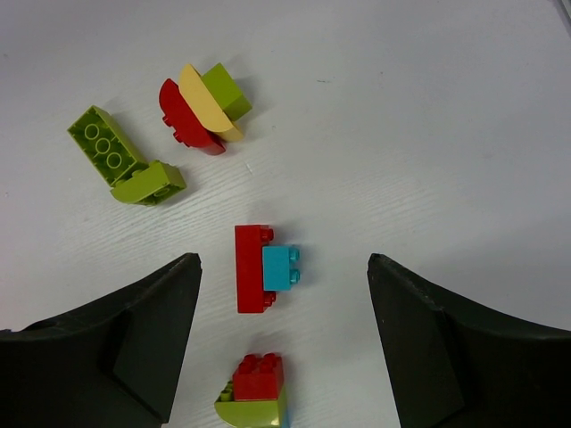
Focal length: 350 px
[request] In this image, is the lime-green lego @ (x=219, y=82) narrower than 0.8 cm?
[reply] No
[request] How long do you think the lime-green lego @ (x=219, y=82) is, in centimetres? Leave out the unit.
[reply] 4.1
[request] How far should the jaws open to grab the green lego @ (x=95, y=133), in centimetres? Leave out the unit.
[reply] 3.5
